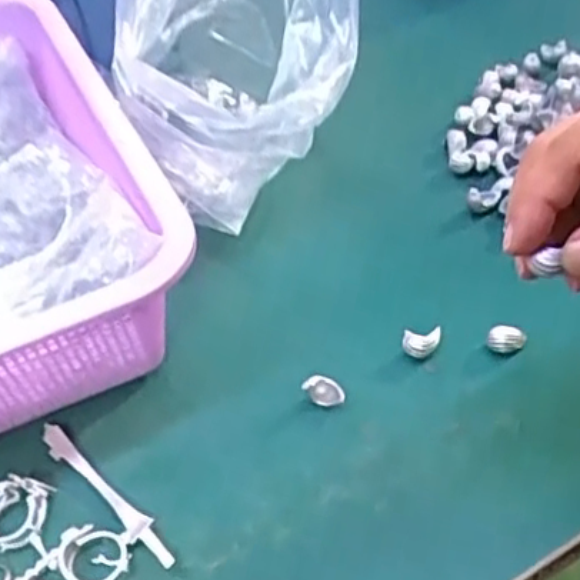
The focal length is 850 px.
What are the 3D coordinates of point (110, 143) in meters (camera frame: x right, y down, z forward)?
(-0.083, -0.067, 0.421)

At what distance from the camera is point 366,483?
0.356 metres

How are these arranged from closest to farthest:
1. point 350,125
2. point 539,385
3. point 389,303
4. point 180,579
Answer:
point 180,579 → point 539,385 → point 389,303 → point 350,125

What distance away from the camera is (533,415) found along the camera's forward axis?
0.368 meters

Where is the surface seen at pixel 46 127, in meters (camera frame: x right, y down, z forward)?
(-0.134, -0.088, 0.506)

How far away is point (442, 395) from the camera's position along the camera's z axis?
387 millimetres

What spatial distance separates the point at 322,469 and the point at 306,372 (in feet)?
0.190

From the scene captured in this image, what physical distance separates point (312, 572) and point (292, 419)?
0.260ft

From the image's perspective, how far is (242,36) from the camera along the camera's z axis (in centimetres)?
56.1

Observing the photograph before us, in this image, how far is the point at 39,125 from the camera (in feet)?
1.678

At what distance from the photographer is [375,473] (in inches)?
14.12

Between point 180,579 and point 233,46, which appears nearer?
point 180,579

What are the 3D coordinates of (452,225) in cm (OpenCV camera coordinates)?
(8.9, -3.5, 46.7)

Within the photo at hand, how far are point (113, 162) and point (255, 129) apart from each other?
0.241 ft

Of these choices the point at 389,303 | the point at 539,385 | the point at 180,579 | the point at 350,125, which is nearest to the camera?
the point at 180,579

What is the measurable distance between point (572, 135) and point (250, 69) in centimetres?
33.0

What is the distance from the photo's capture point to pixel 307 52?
46.8 centimetres

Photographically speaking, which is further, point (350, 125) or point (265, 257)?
point (350, 125)

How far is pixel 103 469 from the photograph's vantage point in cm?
37.7

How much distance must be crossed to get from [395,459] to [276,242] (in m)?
0.158

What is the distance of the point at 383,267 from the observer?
44.9cm

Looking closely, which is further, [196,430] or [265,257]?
[265,257]

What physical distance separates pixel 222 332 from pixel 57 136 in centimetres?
15.1
